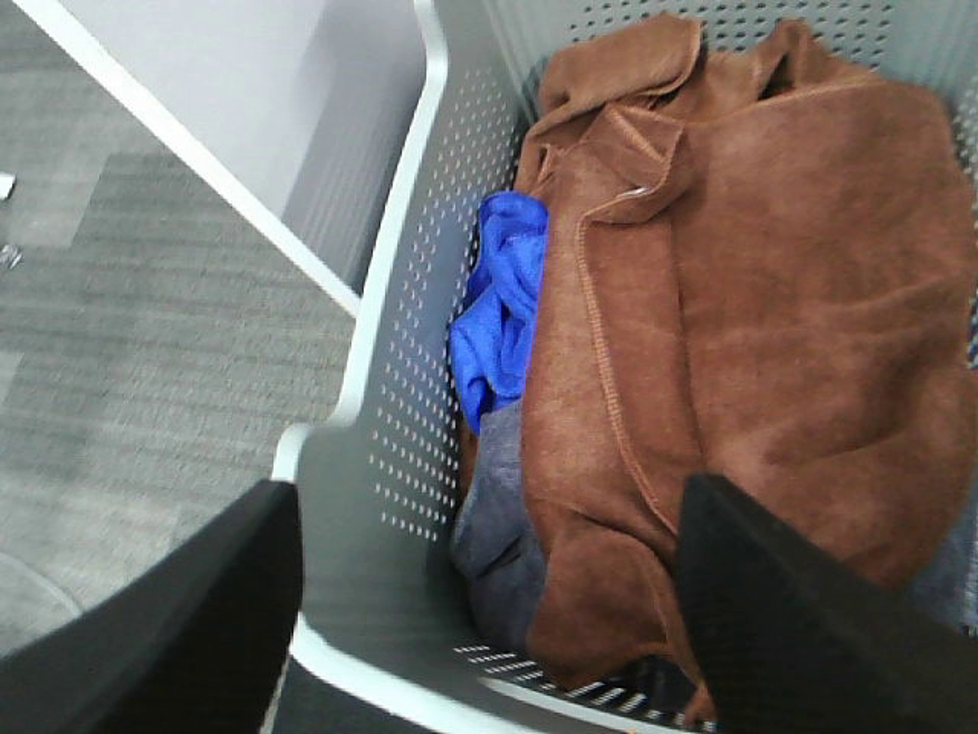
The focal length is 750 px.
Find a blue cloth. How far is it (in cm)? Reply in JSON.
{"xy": [491, 340], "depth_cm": 39.7}
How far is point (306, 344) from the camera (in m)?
1.36
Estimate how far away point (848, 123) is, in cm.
38.2
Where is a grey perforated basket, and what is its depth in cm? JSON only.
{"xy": [385, 633], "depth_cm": 29.5}
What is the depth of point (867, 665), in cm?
6.9
